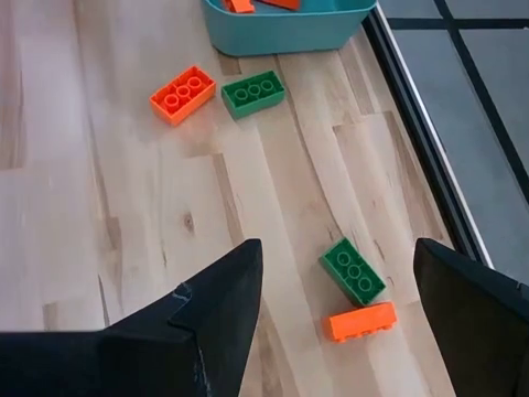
> Estimate the green block at 348,268's real width, not how big it looks in the image. Measure in centimeters.
3.5 centimeters
> What's the camera depth reading for the small orange block at 186,93 in centimeters?
37.8 centimeters
> Does the small orange block at 186,93 measure less than 2 centimeters from side to side? Reply YES or NO.
NO
> How long is the green block at 348,268, measured along its longest visible side in centimeters?
6.3 centimeters
> Determine the length of the small orange block at 186,93. Measure in centimeters.
6.9 centimeters
> If you stretched a string from the green block at 348,268 straight to the small orange block at 186,93, how long would it be in centimeters?
24.7 centimeters
